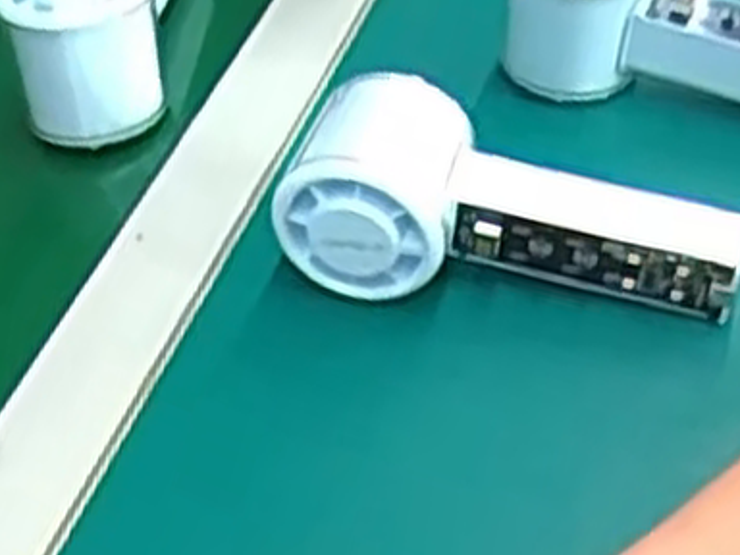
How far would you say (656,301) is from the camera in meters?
0.481

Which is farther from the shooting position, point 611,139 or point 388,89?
point 611,139

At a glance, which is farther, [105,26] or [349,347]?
[105,26]

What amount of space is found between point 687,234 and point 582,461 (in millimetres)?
92

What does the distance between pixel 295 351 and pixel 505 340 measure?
0.069 metres

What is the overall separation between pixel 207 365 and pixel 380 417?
0.195 feet

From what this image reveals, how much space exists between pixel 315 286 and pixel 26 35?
14.7 cm

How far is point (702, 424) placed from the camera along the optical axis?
460 millimetres

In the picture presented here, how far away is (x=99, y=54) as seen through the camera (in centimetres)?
54.3

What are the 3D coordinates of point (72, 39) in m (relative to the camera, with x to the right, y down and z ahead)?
(-0.108, -0.087, 0.533)

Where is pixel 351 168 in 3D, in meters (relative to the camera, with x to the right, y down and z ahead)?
(-0.006, -0.034, 0.457)

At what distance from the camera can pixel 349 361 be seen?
47.8 centimetres

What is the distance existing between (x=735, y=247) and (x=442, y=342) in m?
0.104

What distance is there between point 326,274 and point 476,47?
280 mm

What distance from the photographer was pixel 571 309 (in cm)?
48.7

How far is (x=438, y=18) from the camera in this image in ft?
2.333

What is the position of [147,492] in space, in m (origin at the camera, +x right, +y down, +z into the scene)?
(-0.067, 0.065, 0.448)

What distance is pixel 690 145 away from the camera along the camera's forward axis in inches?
22.31

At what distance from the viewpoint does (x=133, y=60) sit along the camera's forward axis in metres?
0.551

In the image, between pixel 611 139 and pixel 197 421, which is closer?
pixel 197 421

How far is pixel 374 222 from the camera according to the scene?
0.467 m
